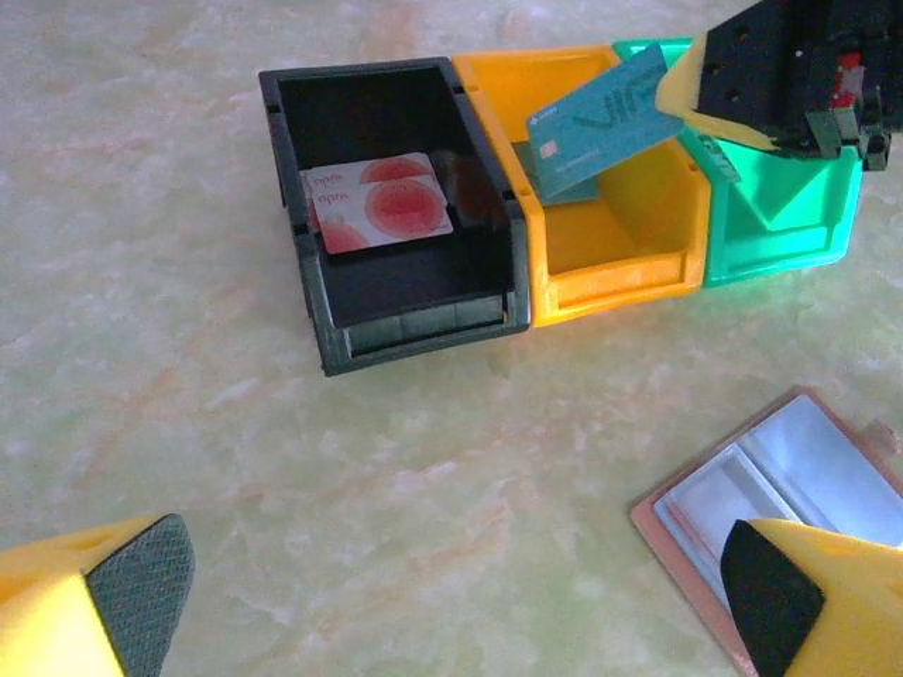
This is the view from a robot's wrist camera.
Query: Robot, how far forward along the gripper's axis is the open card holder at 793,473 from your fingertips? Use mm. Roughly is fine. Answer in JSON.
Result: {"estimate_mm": 175}
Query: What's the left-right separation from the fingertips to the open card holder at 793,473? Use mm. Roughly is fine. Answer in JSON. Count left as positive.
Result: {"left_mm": -194}
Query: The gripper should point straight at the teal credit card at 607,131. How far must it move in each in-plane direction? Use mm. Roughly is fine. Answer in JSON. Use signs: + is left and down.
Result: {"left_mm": -81, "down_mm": -23}
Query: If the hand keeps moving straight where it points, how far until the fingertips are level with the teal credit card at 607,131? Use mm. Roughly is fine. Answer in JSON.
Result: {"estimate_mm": 259}
